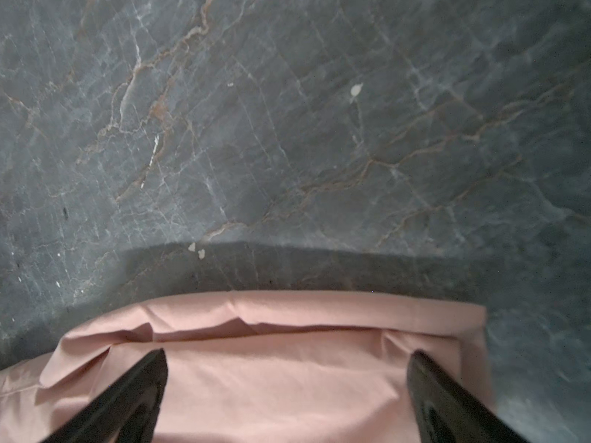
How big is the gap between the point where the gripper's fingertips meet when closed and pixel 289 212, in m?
0.058

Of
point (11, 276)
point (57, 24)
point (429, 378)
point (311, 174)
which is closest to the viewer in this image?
point (429, 378)

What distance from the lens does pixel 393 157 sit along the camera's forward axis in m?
0.094

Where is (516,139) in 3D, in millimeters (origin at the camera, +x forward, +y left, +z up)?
(80, -69, 24)

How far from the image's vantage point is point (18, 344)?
25.9 cm

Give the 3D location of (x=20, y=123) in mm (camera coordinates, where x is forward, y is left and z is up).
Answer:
(193, 221, 74)

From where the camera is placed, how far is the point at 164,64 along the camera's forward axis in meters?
0.129

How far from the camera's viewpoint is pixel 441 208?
9.0 centimetres

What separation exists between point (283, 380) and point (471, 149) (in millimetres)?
115

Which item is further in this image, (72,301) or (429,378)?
(72,301)

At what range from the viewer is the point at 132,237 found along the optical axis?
0.159 meters

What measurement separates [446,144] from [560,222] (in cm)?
4.0

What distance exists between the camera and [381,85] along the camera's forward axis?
9.2 cm

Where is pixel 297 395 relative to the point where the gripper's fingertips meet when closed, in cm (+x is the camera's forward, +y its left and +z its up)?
(1.8, -0.4, -2.3)

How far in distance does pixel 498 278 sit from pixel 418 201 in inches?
1.39

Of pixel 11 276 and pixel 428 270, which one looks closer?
pixel 428 270

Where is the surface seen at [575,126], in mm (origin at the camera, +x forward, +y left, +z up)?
(75, -81, 26)

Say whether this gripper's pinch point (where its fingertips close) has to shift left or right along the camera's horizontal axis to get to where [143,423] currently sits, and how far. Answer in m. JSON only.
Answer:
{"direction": "left", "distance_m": 0.042}

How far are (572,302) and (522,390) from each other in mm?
33

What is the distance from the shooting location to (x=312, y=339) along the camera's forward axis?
10.8cm

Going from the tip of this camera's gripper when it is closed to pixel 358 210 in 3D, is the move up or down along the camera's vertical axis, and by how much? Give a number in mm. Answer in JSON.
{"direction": "up", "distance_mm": 55}

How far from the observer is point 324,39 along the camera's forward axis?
0.320 ft

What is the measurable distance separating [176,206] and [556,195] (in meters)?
0.160

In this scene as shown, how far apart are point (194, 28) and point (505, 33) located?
12.5 cm

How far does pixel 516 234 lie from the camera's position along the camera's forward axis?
0.083 m

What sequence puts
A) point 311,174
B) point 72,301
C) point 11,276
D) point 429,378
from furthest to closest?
point 11,276 → point 72,301 → point 311,174 → point 429,378

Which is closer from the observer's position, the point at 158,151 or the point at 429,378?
the point at 429,378
